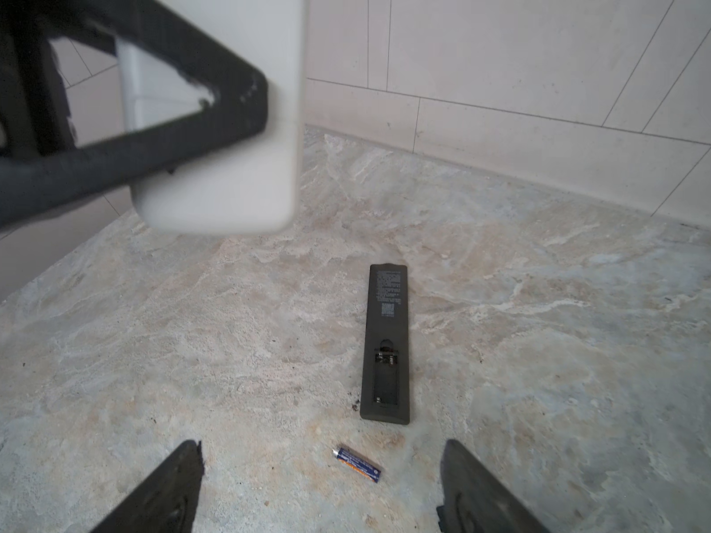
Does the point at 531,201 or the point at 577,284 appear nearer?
the point at 577,284

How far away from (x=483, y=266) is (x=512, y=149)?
0.685 feet

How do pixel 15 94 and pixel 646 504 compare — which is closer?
pixel 15 94

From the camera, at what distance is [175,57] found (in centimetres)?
7.4

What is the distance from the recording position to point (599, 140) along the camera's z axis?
0.439 m

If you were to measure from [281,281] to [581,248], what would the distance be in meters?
0.369

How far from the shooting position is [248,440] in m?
0.267

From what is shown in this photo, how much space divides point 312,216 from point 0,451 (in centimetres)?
45.2

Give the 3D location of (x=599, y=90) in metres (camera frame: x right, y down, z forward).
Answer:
(0.279, -0.191, 0.413)

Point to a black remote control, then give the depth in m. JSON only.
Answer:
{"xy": [387, 340], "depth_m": 0.309}

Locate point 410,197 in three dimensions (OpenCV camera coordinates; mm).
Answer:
(77, -94, 478)

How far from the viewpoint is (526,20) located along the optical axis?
40.8 centimetres

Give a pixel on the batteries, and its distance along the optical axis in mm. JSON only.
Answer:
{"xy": [356, 463], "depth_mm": 250}

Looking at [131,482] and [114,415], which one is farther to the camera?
[114,415]

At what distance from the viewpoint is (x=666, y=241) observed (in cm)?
40.5

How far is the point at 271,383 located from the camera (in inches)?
11.87

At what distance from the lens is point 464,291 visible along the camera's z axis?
0.368 metres

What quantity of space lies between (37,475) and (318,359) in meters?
0.304

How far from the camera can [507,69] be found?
44.3cm
